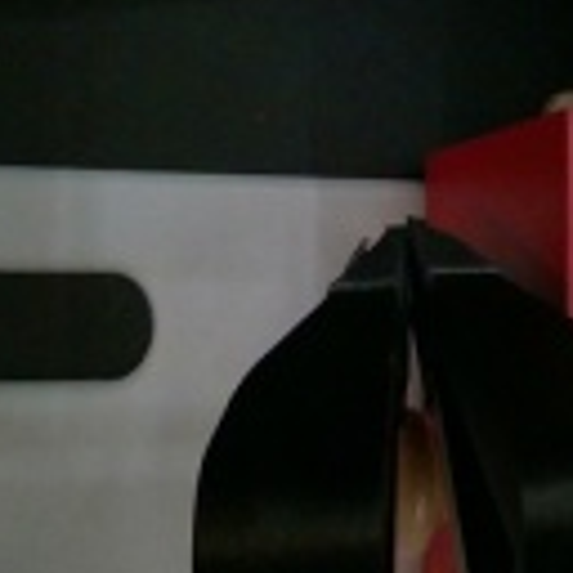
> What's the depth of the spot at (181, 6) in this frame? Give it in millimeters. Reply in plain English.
The spot at (181, 6) appears at a camera distance of 214 millimeters.
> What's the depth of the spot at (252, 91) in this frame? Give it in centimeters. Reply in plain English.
The spot at (252, 91) appears at a camera distance of 21.7 centimeters.
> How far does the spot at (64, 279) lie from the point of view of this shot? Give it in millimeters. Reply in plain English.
The range from the camera to the spot at (64, 279) is 215 millimeters.
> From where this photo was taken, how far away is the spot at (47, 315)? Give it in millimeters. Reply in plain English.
The spot at (47, 315) is at a depth of 215 millimeters.
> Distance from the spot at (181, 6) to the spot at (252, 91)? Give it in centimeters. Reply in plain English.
The estimated distance from the spot at (181, 6) to the spot at (252, 91) is 2.9 centimeters.
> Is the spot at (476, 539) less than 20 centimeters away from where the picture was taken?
Yes
